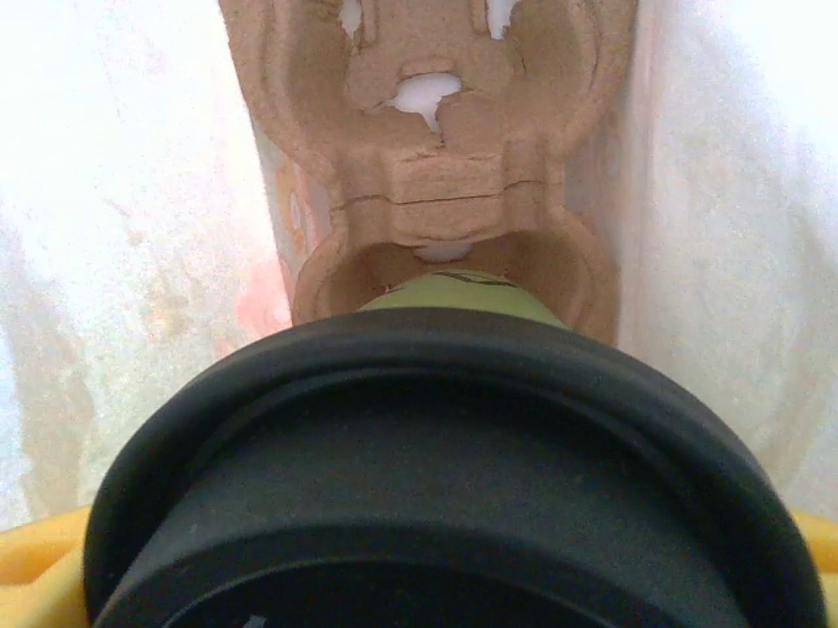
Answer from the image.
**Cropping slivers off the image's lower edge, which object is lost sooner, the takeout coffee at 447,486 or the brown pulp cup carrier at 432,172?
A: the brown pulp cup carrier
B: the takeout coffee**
B

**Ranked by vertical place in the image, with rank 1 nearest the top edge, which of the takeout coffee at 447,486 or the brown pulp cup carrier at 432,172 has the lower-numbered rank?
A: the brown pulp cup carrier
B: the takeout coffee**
A

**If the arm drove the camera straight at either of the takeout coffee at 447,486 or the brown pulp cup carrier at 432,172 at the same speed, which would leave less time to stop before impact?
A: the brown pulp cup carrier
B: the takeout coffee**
B

